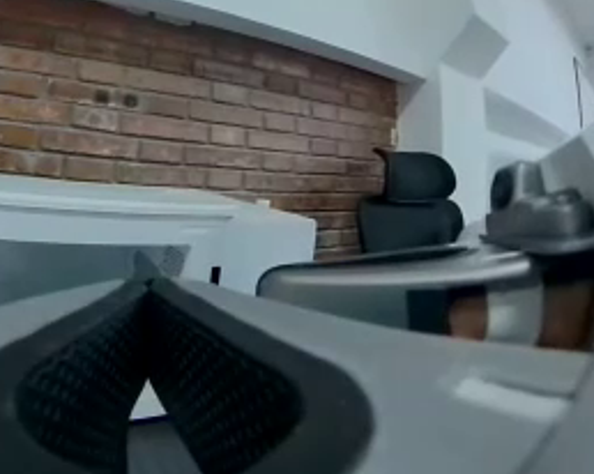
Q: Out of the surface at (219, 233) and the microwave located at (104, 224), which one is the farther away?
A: the surface at (219, 233)
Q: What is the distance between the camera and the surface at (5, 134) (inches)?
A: 20.7 in
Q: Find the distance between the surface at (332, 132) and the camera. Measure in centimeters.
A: 115.5 cm
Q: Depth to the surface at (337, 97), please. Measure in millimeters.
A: 1148 mm
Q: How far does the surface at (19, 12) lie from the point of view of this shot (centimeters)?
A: 46.5 cm
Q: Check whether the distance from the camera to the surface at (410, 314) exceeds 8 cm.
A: yes
